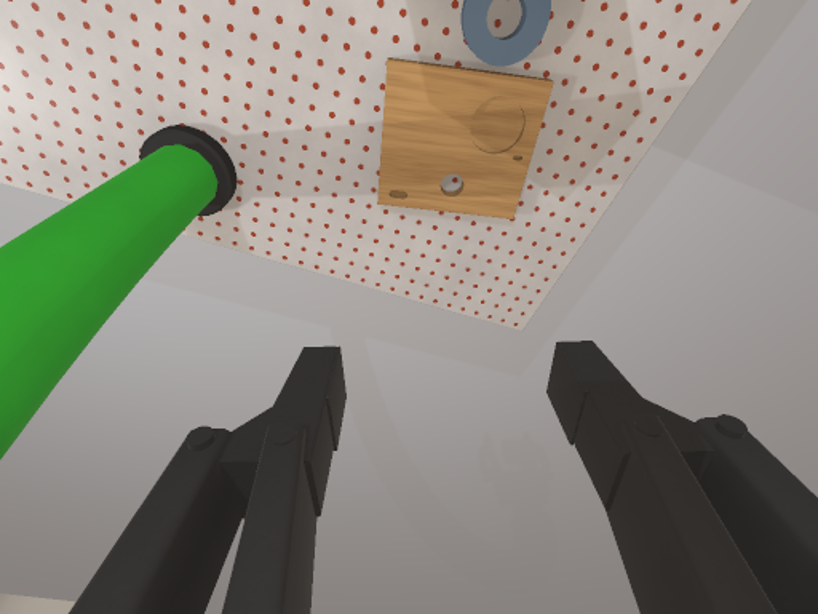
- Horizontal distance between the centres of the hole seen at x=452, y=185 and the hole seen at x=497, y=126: 7.0 centimetres
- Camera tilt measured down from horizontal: 52 deg
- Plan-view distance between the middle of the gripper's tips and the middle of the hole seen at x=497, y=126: 7.4 centimetres
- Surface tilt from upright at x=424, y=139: 90 deg
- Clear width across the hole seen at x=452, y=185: 2.4 centimetres
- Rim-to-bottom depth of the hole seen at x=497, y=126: 0.6 centimetres
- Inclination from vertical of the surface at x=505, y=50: 90 deg
